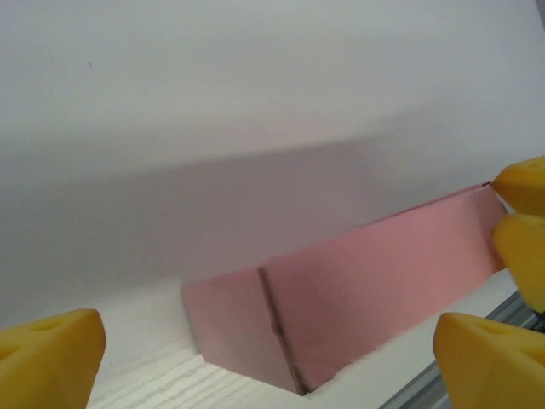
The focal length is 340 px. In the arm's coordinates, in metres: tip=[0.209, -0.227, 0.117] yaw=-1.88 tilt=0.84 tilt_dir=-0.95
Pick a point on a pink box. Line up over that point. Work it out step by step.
Pink box: pixel (284, 323)
Where the gripper would land: (167, 298)
Error right in the image ≈ 0.008 m
Error up in the image ≈ -0.001 m
Image right, in the arm's axes = (cos(yaw), sin(yaw)) = (cos(-1.88), sin(-1.88)) = (-0.304, -0.953)
Image up, in the arm's axes = (-sin(yaw), cos(yaw)) = (0.953, -0.304)
Move = error right * image right + error up * image up = 0.008 * (-0.304, -0.953) + (-0.001) * (0.953, -0.304) = (-0.003, -0.007) m
Target = tip + move = (0.209, -0.227) + (-0.003, -0.007) = (0.206, -0.234) m
Length of the move = sqrt((-0.003)^2 + (-0.007)^2) = 0.008 m
Lined up before the move (within 0.02 m)? 0.008 < 0.02, so yes
